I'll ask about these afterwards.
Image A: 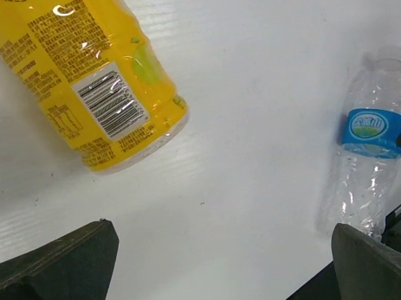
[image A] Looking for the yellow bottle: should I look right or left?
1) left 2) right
1)

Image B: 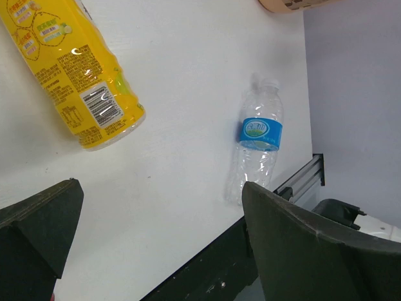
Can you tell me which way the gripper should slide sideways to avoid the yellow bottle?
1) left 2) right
2)

